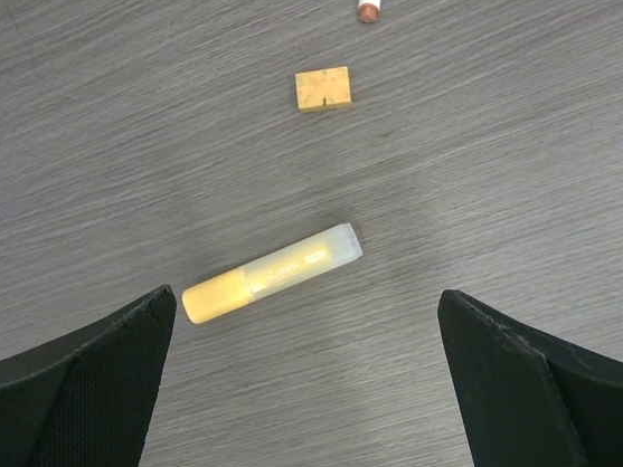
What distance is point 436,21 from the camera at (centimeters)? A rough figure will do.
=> about 26 centimeters
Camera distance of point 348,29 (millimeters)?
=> about 274 millimeters
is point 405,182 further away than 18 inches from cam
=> no
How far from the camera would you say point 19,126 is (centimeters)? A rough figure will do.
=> about 32 centimeters
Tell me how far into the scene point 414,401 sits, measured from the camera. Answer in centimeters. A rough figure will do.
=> about 27 centimeters
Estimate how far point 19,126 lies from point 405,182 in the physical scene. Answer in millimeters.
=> about 279 millimeters
